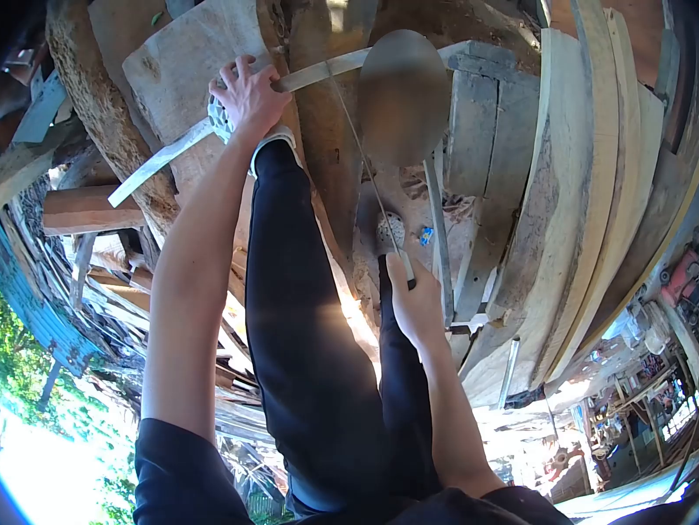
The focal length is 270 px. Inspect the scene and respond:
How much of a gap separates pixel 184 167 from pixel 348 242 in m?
0.553

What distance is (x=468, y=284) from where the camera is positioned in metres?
0.468

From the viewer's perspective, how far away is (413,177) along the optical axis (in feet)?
3.172

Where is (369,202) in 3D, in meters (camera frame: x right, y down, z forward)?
(0.078, -0.234, 1.035)

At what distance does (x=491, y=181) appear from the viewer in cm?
34.0

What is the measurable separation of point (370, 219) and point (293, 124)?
60.8 cm

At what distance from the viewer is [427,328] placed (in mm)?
344

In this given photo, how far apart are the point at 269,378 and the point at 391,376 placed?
1.635ft

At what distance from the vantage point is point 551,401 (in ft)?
10.317

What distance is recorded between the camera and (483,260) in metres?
0.432

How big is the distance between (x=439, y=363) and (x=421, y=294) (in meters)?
0.100

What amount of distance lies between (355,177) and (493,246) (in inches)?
17.18

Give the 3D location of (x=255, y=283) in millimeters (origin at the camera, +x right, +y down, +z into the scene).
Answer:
(-104, 23, 284)

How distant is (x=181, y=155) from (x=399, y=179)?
0.765 metres

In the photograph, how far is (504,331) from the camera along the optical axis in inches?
16.29

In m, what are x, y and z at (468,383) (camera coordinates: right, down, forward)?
(0.273, 0.279, 0.529)

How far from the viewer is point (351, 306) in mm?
920

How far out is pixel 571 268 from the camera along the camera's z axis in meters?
0.307
